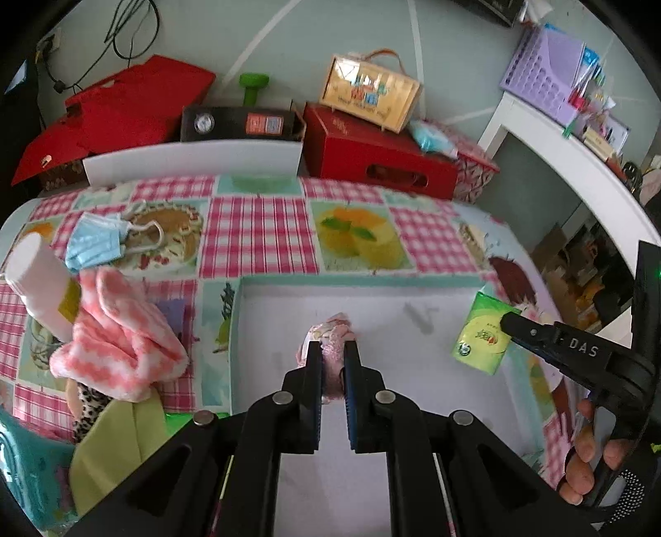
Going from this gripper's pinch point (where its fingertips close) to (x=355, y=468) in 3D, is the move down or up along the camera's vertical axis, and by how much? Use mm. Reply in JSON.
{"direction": "down", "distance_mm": 106}

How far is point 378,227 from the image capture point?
0.328 meters

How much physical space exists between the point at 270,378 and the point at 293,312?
6.3cm

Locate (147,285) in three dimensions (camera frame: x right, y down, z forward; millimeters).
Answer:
(-178, 1, 203)

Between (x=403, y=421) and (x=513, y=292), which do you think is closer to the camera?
(x=403, y=421)

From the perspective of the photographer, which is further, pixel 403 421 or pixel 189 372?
pixel 189 372

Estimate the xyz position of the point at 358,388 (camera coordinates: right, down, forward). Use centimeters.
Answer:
(1.1, 3.8, 8.7)

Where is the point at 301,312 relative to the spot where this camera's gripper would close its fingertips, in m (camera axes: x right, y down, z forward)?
(-0.024, -0.009, 0.095)

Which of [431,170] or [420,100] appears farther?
[420,100]

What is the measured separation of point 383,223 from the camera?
336mm

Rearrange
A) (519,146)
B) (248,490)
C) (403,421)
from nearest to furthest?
(248,490), (403,421), (519,146)

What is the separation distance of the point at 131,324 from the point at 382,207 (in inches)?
13.34

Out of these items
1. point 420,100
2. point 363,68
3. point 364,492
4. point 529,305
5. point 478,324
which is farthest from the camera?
point 420,100

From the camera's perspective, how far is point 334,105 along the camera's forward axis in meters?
0.476

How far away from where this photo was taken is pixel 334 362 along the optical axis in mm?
117

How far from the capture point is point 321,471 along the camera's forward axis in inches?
5.91

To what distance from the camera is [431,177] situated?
49.1 cm

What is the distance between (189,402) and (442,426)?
17.7 centimetres

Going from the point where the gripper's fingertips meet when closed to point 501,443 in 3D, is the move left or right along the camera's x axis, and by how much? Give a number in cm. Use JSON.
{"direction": "right", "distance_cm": 5.1}

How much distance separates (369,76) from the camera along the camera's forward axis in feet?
1.305

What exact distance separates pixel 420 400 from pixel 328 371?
0.136 meters

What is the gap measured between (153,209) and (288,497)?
0.333 metres

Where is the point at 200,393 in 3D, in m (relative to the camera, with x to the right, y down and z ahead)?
(-0.100, 0.085, 0.166)

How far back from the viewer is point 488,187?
855 millimetres

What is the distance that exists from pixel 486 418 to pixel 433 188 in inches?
18.80

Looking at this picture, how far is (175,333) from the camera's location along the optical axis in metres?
0.174

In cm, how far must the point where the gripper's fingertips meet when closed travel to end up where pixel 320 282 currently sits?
10.5
